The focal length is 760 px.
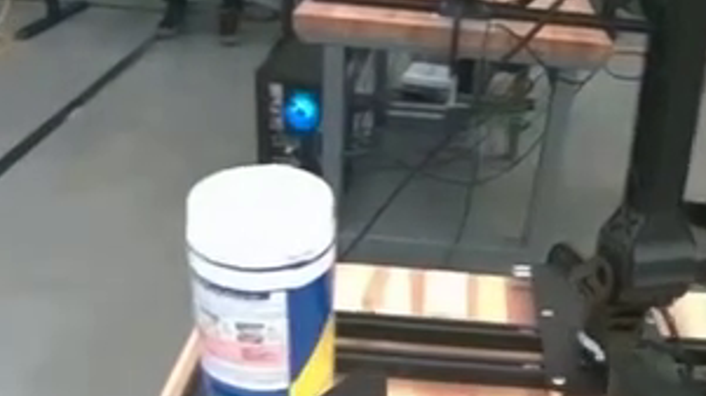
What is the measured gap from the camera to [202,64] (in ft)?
13.879

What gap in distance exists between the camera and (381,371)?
2.309ft

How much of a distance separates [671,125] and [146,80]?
144.70 inches

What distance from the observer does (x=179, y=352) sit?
2.083m

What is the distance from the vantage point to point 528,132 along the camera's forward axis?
2996mm

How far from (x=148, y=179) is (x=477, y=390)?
2.485 metres

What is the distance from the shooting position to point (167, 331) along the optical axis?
2158 millimetres

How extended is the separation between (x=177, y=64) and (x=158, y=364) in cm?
250.0

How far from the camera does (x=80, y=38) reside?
178.15 inches

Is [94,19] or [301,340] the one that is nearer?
[301,340]

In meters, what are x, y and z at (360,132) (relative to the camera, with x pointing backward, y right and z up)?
(-2.896, 0.035, 0.241)

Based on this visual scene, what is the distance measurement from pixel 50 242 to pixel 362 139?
1113mm

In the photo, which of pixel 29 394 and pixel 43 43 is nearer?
pixel 29 394

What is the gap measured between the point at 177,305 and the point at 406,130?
113.4 cm

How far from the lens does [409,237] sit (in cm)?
227.3

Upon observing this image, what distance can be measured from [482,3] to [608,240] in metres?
1.385

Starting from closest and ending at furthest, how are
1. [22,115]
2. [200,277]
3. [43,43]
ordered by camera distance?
[200,277] < [22,115] < [43,43]

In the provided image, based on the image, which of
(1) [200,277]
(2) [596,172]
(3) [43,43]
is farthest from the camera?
(3) [43,43]

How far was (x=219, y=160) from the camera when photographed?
315.3 cm

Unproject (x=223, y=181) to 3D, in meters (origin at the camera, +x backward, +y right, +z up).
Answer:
(-0.582, -0.094, 0.011)

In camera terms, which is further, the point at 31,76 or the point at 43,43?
the point at 43,43

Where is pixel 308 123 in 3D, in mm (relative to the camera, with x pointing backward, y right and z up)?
(-2569, -138, 242)

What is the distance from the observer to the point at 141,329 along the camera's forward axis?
7.121 feet
